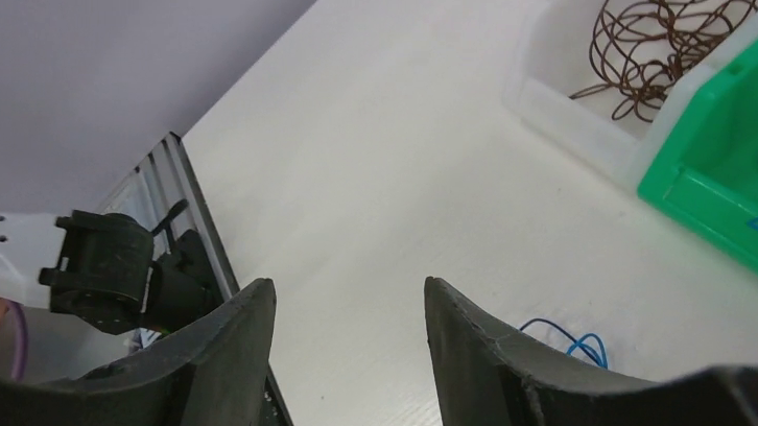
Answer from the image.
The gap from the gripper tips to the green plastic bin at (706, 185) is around 0.21 metres.
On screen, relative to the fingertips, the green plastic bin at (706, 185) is higher.
